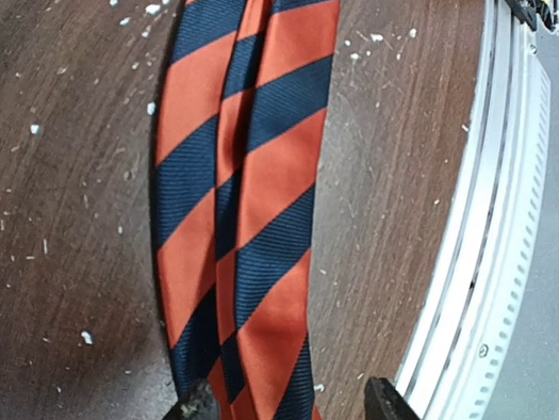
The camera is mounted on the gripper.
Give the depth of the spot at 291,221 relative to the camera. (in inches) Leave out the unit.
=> 5.1
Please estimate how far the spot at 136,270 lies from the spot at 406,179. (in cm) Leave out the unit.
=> 13.4
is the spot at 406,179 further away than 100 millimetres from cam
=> yes
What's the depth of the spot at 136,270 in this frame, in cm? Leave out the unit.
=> 11.6
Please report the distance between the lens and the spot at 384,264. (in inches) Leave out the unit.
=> 6.7
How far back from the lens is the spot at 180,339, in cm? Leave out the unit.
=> 11.9
